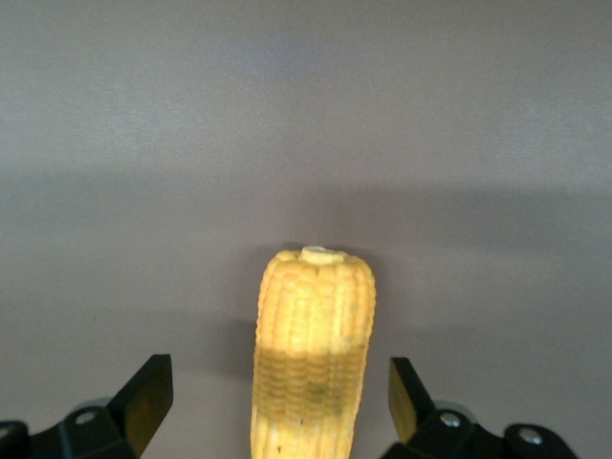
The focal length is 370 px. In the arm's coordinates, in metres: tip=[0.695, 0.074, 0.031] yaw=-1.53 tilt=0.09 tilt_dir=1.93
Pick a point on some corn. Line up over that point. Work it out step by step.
Corn: pixel (311, 335)
Where the gripper would land: (284, 365)
Error right in the picture ≈ 0.014 m
Error up in the picture ≈ 0.019 m
Picture right, in the arm's axes = (cos(yaw), sin(yaw)) = (cos(-1.53), sin(-1.53)) = (0.041, -0.999)
Picture up, in the arm's axes = (-sin(yaw), cos(yaw)) = (0.999, 0.041)
Move = error right × picture right + error up × picture up = 0.014 × (0.041, -0.999) + 0.019 × (0.999, 0.041) = (0.020, -0.013) m
Target = tip + move = (0.695, 0.074) + (0.020, -0.013) = (0.715, 0.061) m
Length of the move = √(0.020² + (-0.013)²) = 0.024 m
Lined up to begin with (within 0.02 m)? 0.024 ≥ 0.02, so no
